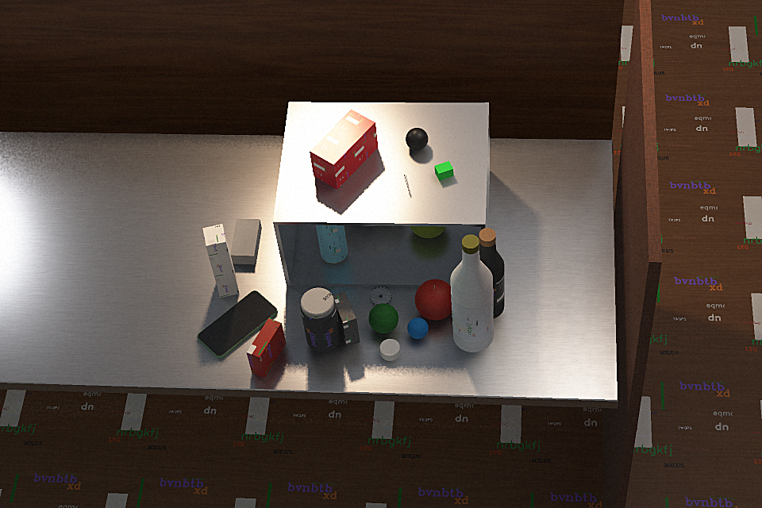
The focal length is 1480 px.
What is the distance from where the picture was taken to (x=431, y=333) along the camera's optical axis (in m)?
2.801

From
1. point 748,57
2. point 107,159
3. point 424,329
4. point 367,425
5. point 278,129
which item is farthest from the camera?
point 748,57

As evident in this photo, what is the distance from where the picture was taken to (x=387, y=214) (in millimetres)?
2711

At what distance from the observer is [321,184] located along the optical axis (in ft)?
9.064

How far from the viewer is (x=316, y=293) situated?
106.85 inches

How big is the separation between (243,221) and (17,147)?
0.558 metres

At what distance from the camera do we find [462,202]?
2.716 metres

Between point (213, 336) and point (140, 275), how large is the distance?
218 millimetres

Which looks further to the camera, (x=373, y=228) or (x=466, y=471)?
(x=466, y=471)

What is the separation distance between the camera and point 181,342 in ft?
9.276

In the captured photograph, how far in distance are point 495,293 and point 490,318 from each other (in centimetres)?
6.0

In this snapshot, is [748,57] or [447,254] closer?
[447,254]

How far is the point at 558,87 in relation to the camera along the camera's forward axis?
10.328 feet

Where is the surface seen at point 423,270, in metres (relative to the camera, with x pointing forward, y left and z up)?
(2.877, -0.082, -0.032)

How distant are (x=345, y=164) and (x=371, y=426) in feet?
3.427

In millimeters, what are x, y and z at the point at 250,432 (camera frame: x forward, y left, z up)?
(3609, 318, -434)

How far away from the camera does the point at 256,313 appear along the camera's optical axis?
2.844 metres

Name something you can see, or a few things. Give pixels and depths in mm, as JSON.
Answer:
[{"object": "ball", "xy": [383, 318], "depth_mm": 2766}]
